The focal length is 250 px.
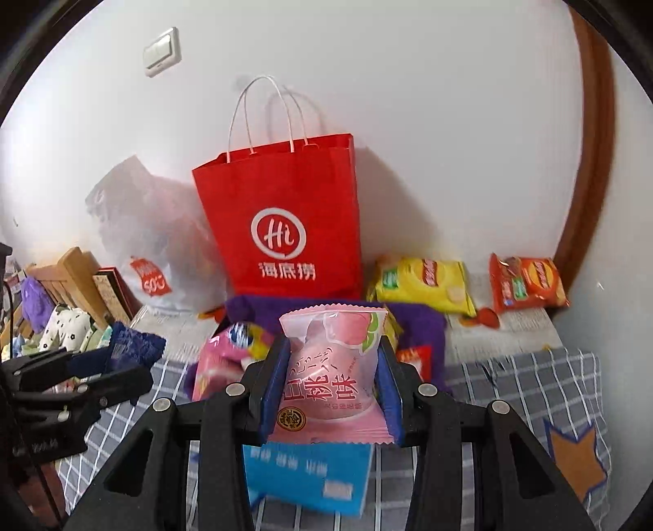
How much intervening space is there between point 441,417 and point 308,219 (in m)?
0.297

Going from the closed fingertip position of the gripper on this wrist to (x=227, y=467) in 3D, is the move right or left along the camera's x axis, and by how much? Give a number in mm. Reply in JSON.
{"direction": "left", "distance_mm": 27}

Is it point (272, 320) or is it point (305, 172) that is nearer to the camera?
point (305, 172)

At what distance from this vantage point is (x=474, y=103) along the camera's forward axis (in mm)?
273

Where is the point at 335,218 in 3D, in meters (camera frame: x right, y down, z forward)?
(0.005, -0.077, 0.317)

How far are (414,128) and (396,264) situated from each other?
0.236m

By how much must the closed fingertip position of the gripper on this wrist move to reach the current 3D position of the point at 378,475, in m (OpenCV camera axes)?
(0.051, 0.183, 0.085)

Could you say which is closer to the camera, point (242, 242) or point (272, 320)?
point (242, 242)

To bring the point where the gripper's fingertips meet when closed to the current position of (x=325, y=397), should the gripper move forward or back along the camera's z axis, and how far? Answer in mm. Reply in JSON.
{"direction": "back", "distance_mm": 40}

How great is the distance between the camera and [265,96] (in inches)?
12.25

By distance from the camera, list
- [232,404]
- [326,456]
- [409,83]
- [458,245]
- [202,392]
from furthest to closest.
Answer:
[458,245] → [409,83] → [202,392] → [326,456] → [232,404]

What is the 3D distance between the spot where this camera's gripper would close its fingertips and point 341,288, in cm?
26.4

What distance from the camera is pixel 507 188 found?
1.152 feet

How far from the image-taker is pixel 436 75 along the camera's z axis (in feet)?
0.850

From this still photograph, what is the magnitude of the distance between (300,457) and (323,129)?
428mm

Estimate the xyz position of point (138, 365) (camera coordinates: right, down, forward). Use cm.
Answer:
(-11.3, 5.1, 10.9)

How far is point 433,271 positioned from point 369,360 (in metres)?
0.361

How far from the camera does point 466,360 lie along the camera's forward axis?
1.051 feet

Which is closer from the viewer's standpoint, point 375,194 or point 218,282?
point 375,194

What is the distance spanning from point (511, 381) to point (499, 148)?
14.51 inches

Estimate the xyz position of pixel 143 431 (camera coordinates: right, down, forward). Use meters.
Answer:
(-0.056, 0.046, 0.049)

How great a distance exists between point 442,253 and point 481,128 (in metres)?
0.249

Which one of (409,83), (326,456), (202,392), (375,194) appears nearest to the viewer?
(326,456)

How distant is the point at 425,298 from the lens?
39.0cm

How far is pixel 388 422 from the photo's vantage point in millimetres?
75

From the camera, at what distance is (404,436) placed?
63mm

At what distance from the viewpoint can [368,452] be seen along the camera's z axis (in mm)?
195
